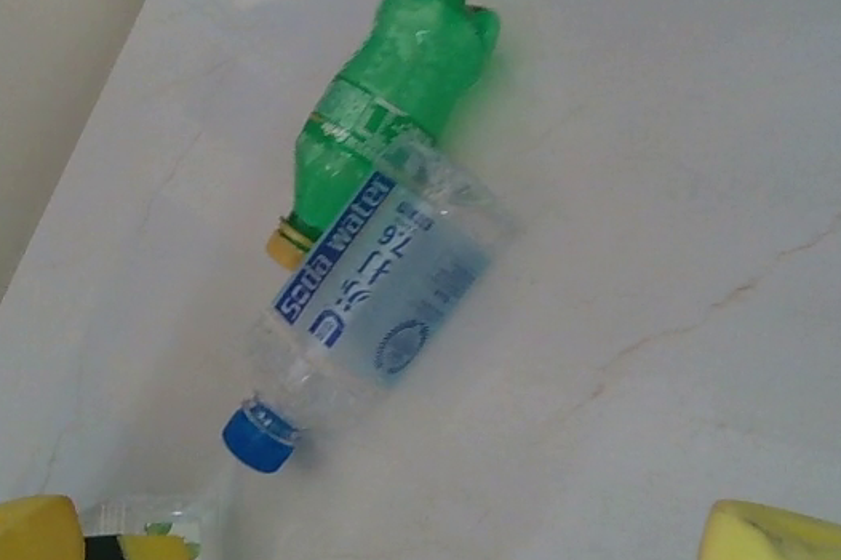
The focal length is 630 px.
- Is it true that advancing the gripper 20 centimetres would make its fingertips undershoot the green bottle at (394, 74)?
- yes
- To reach the green bottle at (394, 74), which vertical direction in the picture must the blue-capped bottle at (370, 314) travel?
- up
- With a forward move of 7 centimetres, do the fingertips end up short of where they'd be level with the blue-capped bottle at (370, 314)?
- yes
